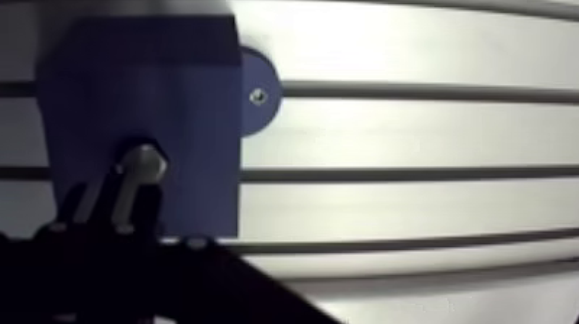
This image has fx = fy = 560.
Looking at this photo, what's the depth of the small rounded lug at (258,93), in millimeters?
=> 263 millimeters
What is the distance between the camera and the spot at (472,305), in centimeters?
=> 35 centimeters
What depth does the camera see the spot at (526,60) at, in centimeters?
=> 28 centimeters
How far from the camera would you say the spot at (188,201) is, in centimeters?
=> 21 centimeters
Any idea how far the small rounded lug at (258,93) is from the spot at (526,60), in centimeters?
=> 15 centimeters
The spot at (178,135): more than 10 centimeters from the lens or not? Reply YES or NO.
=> YES
